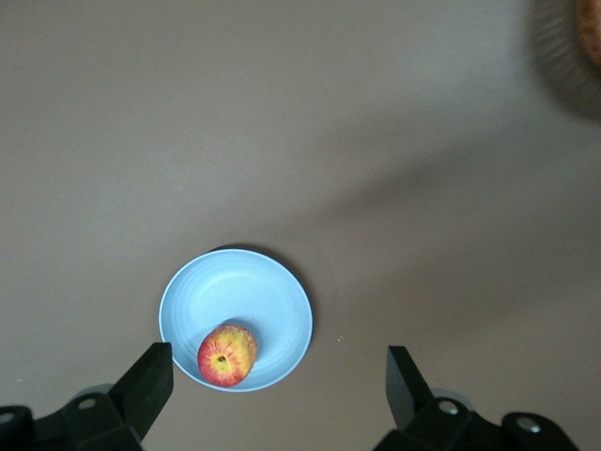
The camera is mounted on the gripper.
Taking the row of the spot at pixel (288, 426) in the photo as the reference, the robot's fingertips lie above it.
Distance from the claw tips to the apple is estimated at 0.299 meters.
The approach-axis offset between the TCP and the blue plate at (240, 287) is 0.315 meters.
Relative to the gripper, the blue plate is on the left.
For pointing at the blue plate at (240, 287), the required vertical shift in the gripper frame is down.
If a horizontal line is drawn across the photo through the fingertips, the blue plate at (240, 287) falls above it.
